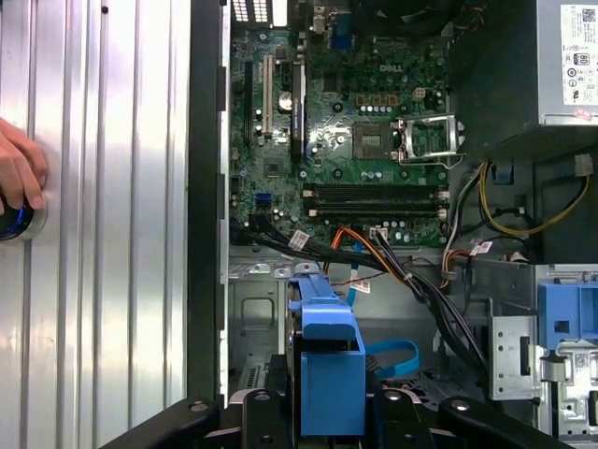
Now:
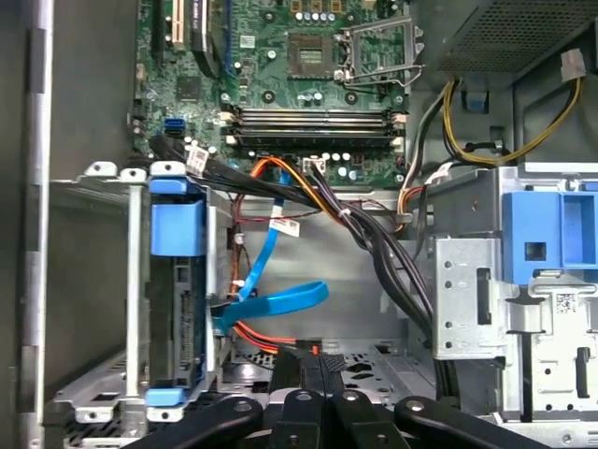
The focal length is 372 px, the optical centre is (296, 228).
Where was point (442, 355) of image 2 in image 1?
[496, 397]
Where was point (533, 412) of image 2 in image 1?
[558, 435]
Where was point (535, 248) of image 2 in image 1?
[561, 323]
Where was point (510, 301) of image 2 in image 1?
[543, 359]
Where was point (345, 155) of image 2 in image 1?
[401, 223]
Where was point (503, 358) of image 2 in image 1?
[538, 398]
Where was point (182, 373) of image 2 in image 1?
hidden
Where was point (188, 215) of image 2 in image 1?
hidden
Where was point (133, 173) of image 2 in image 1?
[281, 271]
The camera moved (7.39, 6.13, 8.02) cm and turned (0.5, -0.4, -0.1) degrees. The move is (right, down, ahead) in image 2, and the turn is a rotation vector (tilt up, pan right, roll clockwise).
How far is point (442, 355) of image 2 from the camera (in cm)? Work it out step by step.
Match in image 1: (496, 397)
Lens distortion: small
Without the rotation = (496, 397) rotated by (-0.5, 0.4, 0.1) degrees = (500, 402)
Disparity in x = 500 - 442 = 58 px
Pixels from centre = 500 - 296 = 204 px
Depth = (focal length * move right - pixels from centre * move ahead) / disparity = (372 * 7.39 - 204 * 8.02) / 58 = (2749.08 - 1636.08) / 58 = 1113 / 58 = 19.2 cm
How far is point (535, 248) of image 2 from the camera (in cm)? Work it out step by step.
Match in image 1: (561, 323)
Lens distortion: small
Without the rotation = (561, 323) rotated by (-0.5, 0.4, 0.1) degrees = (565, 327)
Disparity in y = 327 - 248 = 79 px
Pixels from centre = 327 - 228 = 99 px
Depth = (focal length * move down - pixels from centre * move ahead) / disparity = (372 * 6.13 - 99 * 8.02) / 79 = (2280.36 - 793.98) / 79 = 1486.38 / 79 = 18.8 cm
